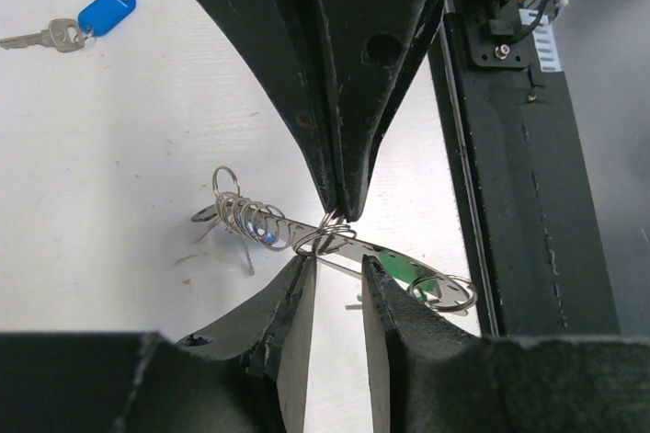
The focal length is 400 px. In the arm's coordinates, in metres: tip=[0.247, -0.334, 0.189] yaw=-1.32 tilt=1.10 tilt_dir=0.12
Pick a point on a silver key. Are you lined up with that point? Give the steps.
Silver key: pixel (53, 37)
Going straight down, the gripper lands at: (285, 281)
Gap right in the picture ≈ -0.178 m
Gap up in the picture ≈ 0.175 m
Picture right, in the arm's axes = (cos(yaw), sin(yaw)) = (cos(-1.32), sin(-1.32)) = (0.248, -0.969)
Picture up, in the arm's axes = (-sin(yaw), cos(yaw)) = (0.969, 0.248)
Move = gap right × picture right + gap up × picture up = -0.178 × (0.248, -0.969) + 0.175 × (0.969, 0.248) = (0.125, 0.216) m
Target = tip + move = (0.247, -0.334) + (0.125, 0.216) = (0.372, -0.118) m
Distance to move = √(0.125² + 0.216²) = 0.250 m
Lined up (within 0.02 m)? 0.250 ≥ 0.02, so no
